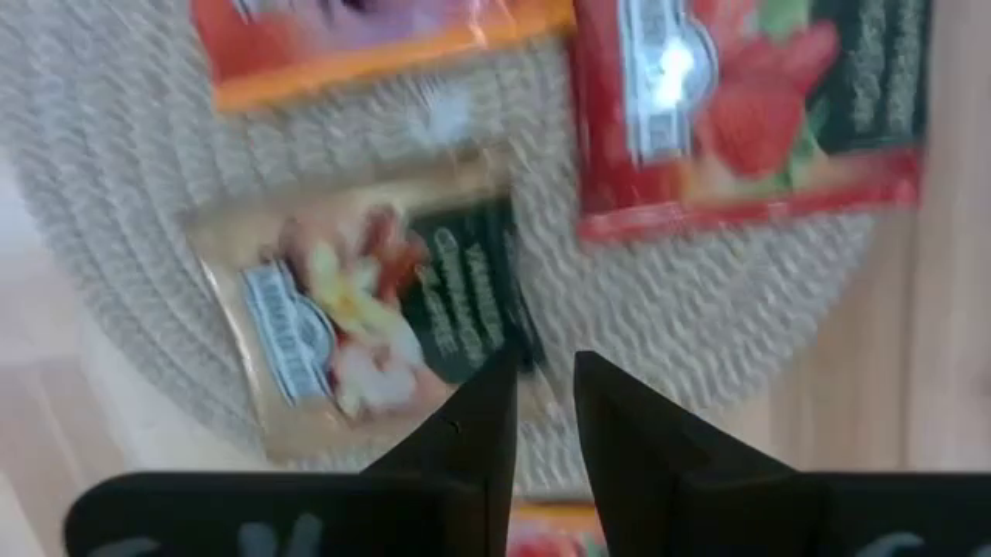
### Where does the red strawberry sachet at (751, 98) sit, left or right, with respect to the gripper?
Right.

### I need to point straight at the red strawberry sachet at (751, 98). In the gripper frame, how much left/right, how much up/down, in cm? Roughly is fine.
Right 4 cm, then up 5 cm.

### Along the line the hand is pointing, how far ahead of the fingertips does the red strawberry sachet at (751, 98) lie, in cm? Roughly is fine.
Approximately 1 cm.

